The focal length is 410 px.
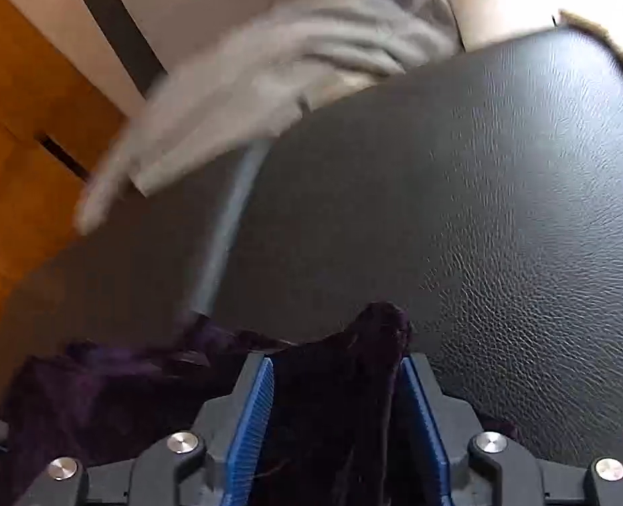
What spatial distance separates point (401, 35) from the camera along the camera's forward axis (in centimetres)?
55.2

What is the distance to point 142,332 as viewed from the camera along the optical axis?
315 mm

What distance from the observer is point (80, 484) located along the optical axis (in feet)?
0.200

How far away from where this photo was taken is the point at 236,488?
0.070 meters

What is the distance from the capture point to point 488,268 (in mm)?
173

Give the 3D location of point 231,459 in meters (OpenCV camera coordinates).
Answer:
(-0.016, 0.040, 0.072)

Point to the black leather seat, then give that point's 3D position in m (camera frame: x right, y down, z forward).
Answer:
(545, 221), at (0.106, -0.014, 0.167)

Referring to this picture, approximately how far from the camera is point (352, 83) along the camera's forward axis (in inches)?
22.25

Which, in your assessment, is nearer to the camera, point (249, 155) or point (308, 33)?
point (249, 155)

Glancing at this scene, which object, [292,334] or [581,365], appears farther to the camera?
[292,334]

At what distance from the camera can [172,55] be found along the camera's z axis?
0.896 metres

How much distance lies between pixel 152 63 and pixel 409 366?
108.8 centimetres

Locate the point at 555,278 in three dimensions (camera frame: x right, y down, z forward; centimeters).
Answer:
(10.0, 1.0, 15.1)

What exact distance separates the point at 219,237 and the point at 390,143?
0.149 metres

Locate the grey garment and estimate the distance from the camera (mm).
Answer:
[291, 54], 586 mm

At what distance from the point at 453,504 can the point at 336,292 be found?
160 millimetres

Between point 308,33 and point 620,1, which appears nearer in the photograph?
point 620,1

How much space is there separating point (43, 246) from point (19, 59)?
656mm

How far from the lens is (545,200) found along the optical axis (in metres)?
0.172
